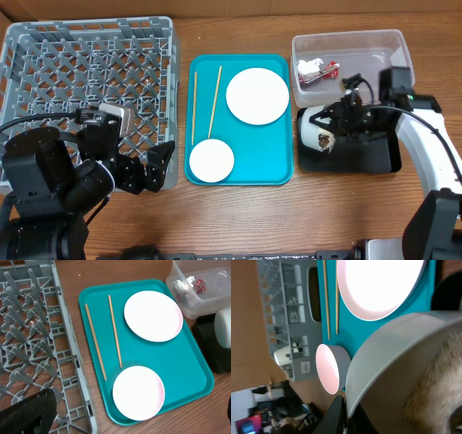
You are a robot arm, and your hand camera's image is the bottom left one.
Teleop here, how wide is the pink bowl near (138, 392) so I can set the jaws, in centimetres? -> I'd say 12.2 cm.
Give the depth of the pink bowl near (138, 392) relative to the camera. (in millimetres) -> Depth: 450 mm.
